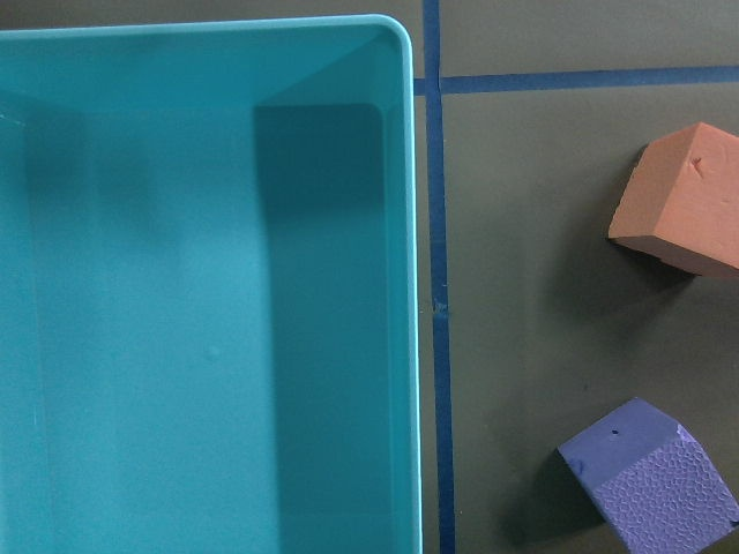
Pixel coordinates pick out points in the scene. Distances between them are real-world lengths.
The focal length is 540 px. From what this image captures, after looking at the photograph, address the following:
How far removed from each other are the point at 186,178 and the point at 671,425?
1.042ft

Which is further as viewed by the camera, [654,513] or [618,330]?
[618,330]

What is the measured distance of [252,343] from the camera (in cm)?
34.2

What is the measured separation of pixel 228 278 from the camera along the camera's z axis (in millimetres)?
339

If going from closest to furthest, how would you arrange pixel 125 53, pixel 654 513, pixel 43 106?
pixel 125 53
pixel 654 513
pixel 43 106

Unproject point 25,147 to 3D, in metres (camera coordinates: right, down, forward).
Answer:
(-0.215, -0.083, 0.335)

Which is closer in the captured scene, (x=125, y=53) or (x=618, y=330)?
(x=125, y=53)

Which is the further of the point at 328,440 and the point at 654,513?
the point at 328,440

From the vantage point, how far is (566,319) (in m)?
0.34

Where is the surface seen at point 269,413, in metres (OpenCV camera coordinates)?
(-0.064, 0.086, 0.345)

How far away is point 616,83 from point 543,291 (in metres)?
0.13

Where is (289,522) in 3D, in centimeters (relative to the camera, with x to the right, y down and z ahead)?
(-5.3, 15.8, 34.9)

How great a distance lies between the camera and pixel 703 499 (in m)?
0.29

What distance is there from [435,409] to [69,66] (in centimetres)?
28.1

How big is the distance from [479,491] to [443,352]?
0.306 ft

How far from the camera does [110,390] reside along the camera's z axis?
34.5cm

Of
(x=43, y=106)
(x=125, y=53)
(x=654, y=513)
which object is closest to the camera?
(x=125, y=53)

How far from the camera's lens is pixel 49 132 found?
0.33 meters

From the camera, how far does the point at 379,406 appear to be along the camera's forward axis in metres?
0.34

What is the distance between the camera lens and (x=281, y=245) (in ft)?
1.11

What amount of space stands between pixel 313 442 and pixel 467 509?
4.27 inches

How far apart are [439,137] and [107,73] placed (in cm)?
18.8

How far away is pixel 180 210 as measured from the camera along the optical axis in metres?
0.34
